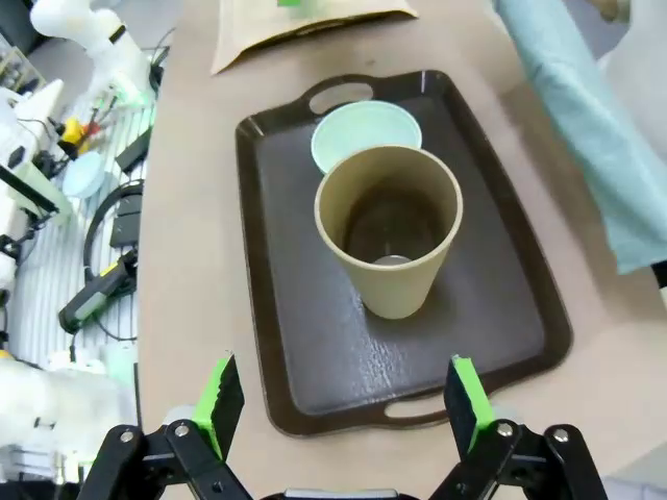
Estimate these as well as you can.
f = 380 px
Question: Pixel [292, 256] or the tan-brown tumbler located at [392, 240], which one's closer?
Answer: tan-brown tumbler located at [392, 240]

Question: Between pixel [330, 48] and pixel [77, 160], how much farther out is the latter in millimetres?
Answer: 158

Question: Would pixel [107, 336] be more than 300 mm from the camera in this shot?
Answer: Yes

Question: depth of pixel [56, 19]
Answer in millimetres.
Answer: 492

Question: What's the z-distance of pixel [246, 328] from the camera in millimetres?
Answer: 376

